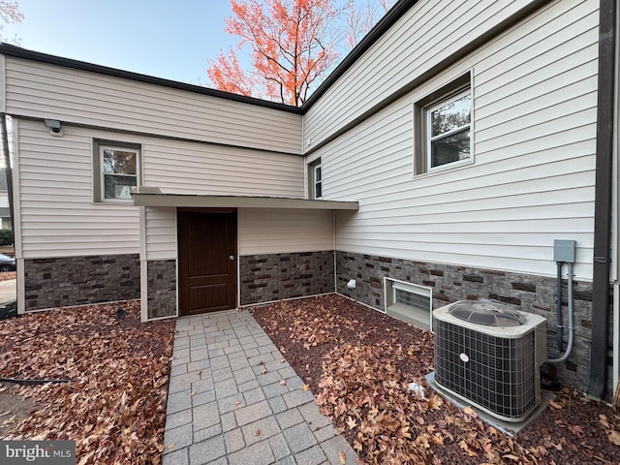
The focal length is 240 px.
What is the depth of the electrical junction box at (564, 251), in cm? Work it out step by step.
Edges: (564, 239), (564, 263)
True size ≈ 22.6 cm
Size in pixels = 263 - 239 = 24 px
Distance = focal length * true size / size in pixels = 240 * 22.6 / 24 = 226.0 cm
